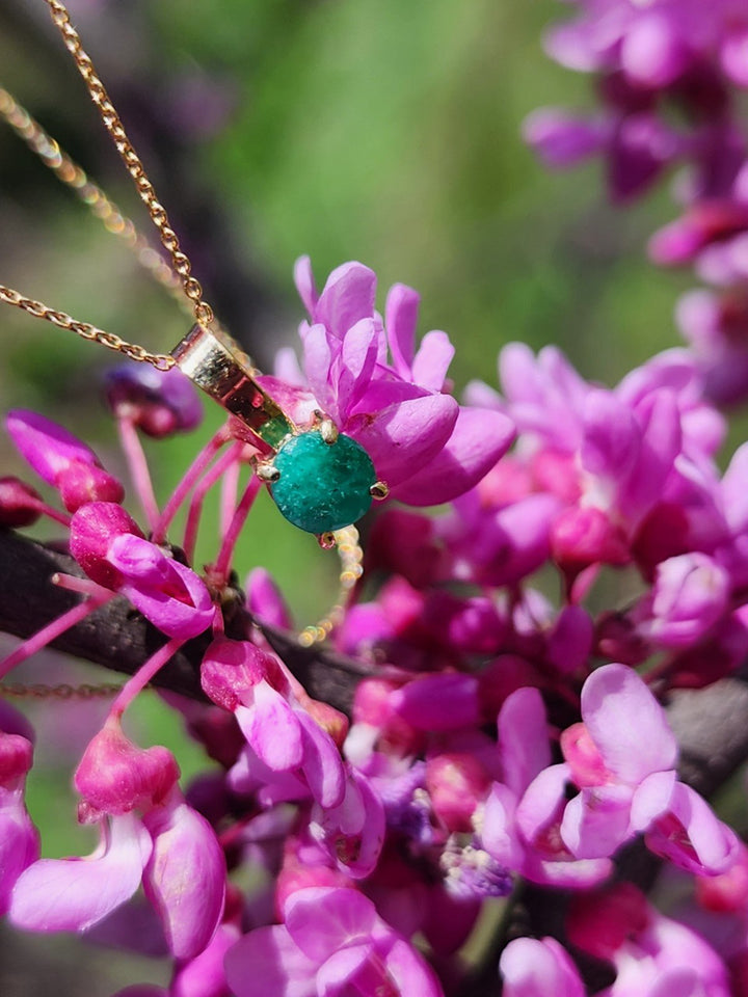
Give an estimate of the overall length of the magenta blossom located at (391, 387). 15 mm
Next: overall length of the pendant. 13 mm
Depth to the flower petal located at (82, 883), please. 81 mm
